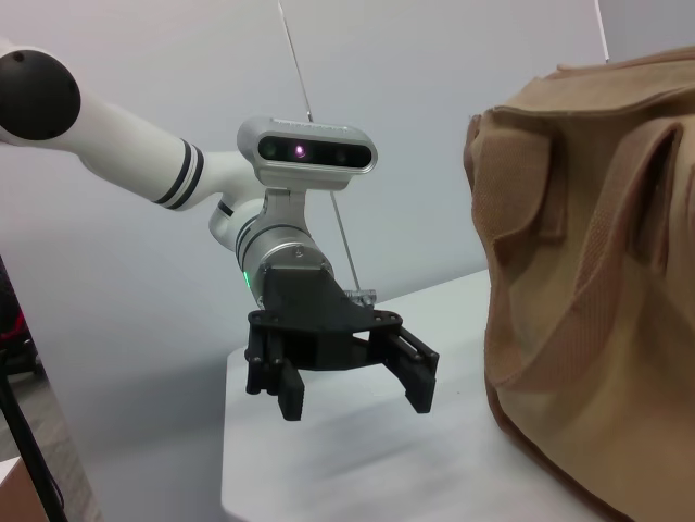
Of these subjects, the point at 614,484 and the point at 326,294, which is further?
the point at 326,294

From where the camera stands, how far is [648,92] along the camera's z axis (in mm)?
280

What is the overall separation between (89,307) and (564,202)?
633 millimetres

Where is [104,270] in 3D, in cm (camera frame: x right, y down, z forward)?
(-30.6, 0.9, 80.9)

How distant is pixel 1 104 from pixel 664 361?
0.415m

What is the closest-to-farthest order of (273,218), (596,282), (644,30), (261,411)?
(596,282), (273,218), (261,411), (644,30)

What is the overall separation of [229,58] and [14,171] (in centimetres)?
28.6

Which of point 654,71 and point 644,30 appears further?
point 644,30

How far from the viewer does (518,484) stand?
1.281ft

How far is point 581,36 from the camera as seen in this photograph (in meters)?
0.870

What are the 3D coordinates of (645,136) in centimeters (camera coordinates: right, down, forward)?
(11.7, -5.1, 26.8)

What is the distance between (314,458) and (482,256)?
47.8 cm

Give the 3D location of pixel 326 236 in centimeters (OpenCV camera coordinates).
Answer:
(-3.8, -3.4, 86.7)

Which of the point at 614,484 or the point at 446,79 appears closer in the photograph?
the point at 614,484

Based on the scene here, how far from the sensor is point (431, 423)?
49.5 centimetres

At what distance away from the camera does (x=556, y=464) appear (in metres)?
0.396

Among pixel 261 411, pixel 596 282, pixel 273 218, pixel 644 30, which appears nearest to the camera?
pixel 596 282

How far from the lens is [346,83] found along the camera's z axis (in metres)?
0.839

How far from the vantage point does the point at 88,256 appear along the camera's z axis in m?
0.804

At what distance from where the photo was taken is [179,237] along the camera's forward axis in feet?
2.674

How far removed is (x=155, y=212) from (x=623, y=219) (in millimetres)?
640

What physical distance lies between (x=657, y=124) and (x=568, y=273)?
12.2 centimetres

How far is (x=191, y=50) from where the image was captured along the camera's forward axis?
807mm
